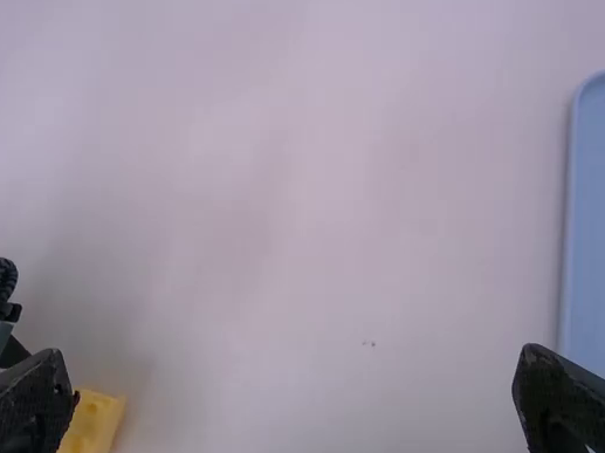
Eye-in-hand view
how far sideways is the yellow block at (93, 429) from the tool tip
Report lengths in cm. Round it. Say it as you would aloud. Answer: Left ten centimetres
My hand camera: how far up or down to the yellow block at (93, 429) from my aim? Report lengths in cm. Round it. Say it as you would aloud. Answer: Down twelve centimetres
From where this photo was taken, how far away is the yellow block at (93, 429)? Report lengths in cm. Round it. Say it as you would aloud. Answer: Twenty-two centimetres
